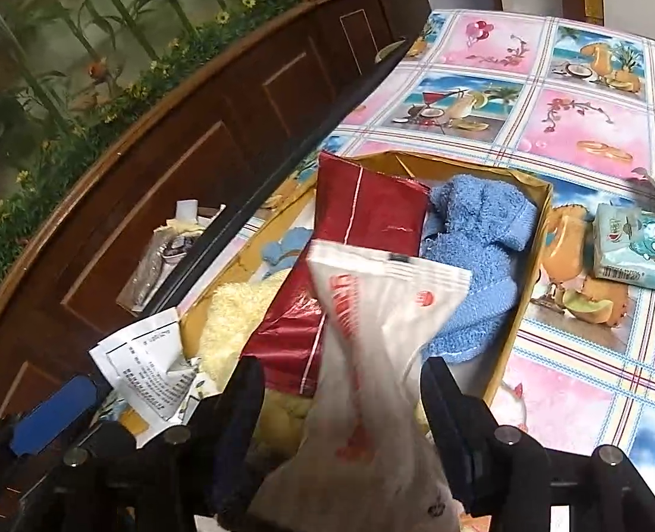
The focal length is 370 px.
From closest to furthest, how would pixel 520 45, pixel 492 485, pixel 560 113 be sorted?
pixel 492 485 < pixel 560 113 < pixel 520 45

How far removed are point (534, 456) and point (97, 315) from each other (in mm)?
1014

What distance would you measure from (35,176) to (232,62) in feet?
2.057

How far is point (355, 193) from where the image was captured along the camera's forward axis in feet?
0.729

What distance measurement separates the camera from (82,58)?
668mm

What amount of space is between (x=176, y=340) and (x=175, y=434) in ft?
0.489

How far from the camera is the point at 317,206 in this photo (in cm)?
21.6

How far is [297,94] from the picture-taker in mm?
1150

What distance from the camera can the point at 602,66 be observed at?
0.288m

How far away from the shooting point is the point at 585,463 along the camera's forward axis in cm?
6.2

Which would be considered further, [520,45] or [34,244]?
[34,244]

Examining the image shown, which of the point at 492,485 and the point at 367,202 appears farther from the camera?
the point at 367,202

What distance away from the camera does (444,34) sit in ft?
1.371

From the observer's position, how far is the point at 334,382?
0.135 meters

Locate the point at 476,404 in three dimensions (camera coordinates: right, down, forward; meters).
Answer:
(0.040, 0.037, 0.088)

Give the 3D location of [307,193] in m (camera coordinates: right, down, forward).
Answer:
(-0.016, -0.058, 0.291)

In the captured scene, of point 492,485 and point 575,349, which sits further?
point 575,349

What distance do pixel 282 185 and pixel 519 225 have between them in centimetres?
23.3

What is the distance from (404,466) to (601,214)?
0.199 m

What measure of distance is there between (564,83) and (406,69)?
7.82 inches

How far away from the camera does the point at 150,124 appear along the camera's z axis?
804 mm

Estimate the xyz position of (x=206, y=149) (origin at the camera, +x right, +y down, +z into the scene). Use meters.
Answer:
(-0.345, -0.328, 0.963)

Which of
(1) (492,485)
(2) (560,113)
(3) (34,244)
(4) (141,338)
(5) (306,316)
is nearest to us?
(1) (492,485)
